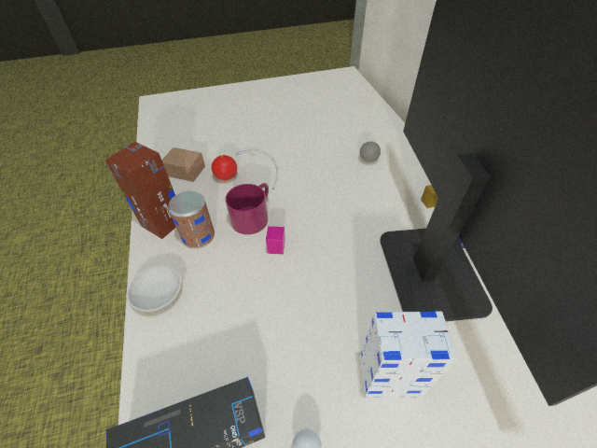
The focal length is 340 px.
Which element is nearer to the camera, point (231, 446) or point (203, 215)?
point (231, 446)

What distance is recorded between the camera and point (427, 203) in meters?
0.812

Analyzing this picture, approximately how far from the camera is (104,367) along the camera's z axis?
46.79 inches

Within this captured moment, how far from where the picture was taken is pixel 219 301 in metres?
0.662

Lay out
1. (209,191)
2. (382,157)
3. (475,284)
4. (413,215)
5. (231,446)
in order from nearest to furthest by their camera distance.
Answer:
(231,446) < (475,284) < (413,215) < (209,191) < (382,157)

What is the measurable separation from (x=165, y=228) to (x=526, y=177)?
2.220ft

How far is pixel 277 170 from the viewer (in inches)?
36.02

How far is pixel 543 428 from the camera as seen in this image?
51.2 cm

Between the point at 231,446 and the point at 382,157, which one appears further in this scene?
the point at 382,157

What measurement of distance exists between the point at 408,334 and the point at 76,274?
1488 mm

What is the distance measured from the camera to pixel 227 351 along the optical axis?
0.596 meters

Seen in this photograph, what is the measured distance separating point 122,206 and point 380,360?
1.644 m

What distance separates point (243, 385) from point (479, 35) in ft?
1.966

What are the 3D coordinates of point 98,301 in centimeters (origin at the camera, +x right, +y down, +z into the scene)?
(-80.5, 31.0, 136.1)

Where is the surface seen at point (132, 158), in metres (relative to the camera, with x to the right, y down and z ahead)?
(-0.317, -0.126, 0.648)

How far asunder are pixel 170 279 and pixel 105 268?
3.182 ft

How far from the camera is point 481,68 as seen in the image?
0.474 meters

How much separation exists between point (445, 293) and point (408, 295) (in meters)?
0.073

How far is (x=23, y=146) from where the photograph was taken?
207.2cm

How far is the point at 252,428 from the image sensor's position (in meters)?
0.455

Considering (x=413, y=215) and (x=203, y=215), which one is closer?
(x=203, y=215)

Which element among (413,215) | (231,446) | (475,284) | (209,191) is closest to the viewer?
(231,446)

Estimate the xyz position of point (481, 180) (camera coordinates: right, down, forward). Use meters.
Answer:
(0.258, -0.061, 0.476)
